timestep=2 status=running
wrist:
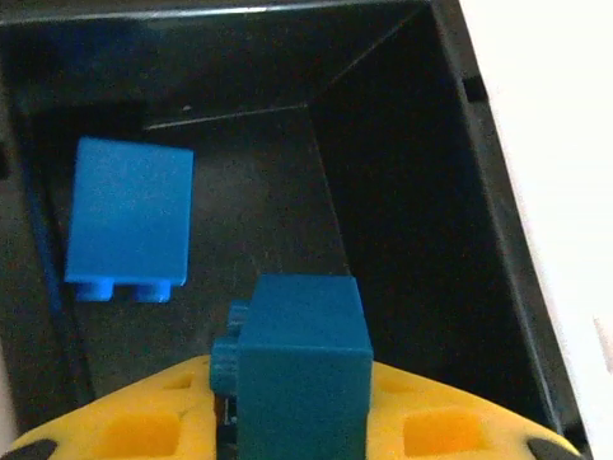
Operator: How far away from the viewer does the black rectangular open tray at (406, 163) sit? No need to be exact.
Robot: 16 cm.
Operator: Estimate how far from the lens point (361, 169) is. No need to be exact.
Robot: 18 cm.
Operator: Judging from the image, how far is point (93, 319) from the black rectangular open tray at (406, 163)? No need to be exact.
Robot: 11 cm.
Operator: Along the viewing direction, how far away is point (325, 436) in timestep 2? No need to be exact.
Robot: 7 cm.
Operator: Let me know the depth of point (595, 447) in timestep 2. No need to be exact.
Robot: 13 cm.
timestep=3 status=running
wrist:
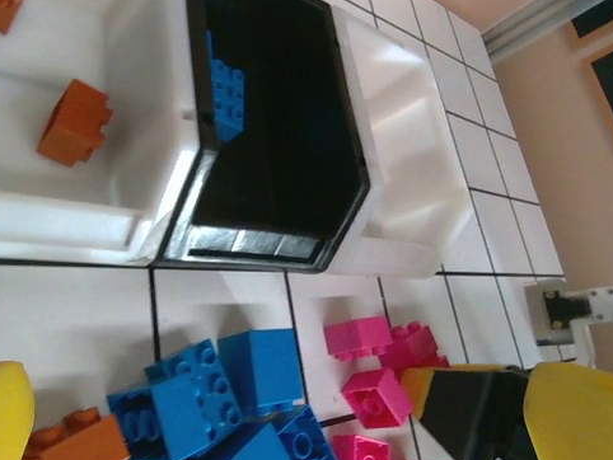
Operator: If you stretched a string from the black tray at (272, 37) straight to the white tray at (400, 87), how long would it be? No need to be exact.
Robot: 13 cm.
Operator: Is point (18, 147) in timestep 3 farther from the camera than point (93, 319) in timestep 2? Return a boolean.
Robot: True
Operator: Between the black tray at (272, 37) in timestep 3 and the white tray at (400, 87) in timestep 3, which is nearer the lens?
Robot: The black tray.
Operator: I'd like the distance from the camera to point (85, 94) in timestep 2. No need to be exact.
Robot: 13 cm.
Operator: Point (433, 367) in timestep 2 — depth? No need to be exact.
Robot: 16 cm.
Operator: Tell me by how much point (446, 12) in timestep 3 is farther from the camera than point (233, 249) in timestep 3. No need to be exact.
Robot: 45 cm.
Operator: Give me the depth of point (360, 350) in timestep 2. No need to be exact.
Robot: 7 cm.
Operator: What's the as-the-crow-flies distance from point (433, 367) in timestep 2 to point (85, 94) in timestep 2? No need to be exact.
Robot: 13 cm.
